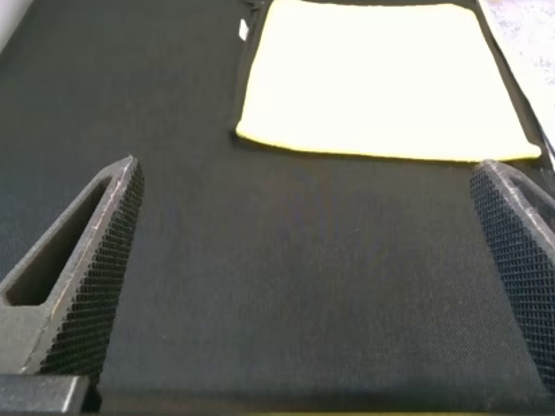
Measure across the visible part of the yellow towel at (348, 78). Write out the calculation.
Real size ≈ 29.6 cm
Opposite edges: (250, 74), (504, 85)
Size in pixels = √((504 - 250)² + (85 - 74)²) = 254 px
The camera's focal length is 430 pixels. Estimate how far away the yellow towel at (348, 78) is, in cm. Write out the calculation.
Distance from the camera = focal length × real size / size in pixels = 430 × 29.6 / 254 = 50.1 cm
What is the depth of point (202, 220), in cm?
37.6
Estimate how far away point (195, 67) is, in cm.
52.4
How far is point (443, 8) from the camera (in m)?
0.60
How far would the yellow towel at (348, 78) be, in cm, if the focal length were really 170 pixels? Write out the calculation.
Distance from the camera = focal length × real size / size in pixels = 170 × 29.6 / 254 = 19.8 cm
